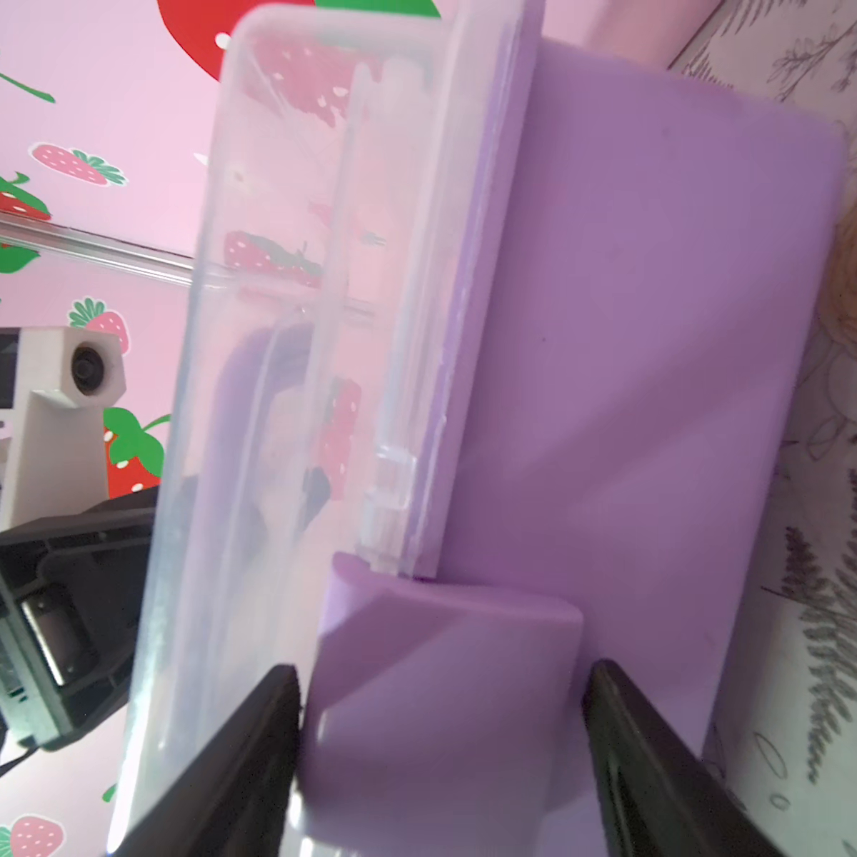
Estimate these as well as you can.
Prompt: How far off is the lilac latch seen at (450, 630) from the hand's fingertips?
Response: 2.3 cm.

